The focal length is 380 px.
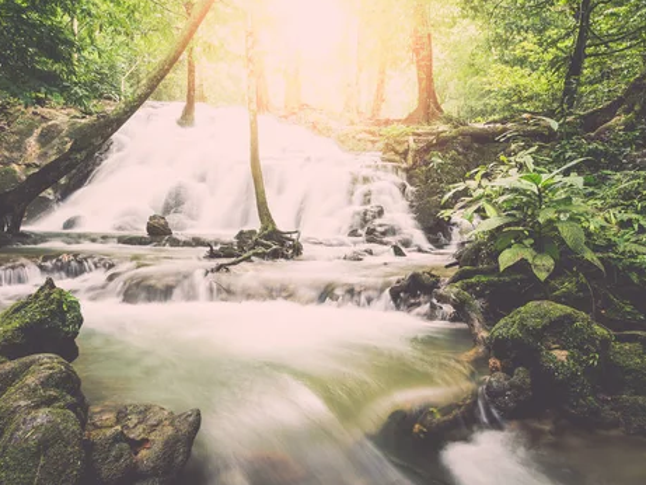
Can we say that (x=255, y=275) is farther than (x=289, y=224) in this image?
No

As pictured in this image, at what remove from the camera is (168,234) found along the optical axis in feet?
34.0

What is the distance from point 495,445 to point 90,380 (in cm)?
324

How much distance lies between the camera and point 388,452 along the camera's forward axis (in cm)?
258

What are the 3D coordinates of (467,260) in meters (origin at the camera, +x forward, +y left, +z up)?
(5.04, -1.89, -0.24)

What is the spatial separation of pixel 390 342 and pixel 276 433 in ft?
6.47

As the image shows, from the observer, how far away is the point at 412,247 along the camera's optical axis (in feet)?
32.7

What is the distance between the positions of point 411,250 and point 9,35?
334 inches

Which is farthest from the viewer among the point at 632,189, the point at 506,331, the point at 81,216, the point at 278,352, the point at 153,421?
the point at 81,216

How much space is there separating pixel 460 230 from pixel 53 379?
9851mm

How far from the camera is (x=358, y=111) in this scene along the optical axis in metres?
27.0

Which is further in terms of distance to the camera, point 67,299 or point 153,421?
point 67,299

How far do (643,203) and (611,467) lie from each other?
147 inches

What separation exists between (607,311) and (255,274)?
16.5 ft

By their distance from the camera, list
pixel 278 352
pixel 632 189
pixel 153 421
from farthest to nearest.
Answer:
pixel 632 189
pixel 278 352
pixel 153 421

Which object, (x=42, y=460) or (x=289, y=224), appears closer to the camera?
(x=42, y=460)

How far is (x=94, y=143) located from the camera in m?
7.30

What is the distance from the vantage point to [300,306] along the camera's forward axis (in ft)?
19.2

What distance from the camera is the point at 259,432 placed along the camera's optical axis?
108 inches

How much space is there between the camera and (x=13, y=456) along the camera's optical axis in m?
1.61

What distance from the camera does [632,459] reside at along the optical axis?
2.39 meters

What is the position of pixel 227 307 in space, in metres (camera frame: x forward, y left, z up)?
(5.78, 1.47, -1.01)

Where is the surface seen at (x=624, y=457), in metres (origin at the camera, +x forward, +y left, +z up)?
(2.40, -1.89, -1.35)
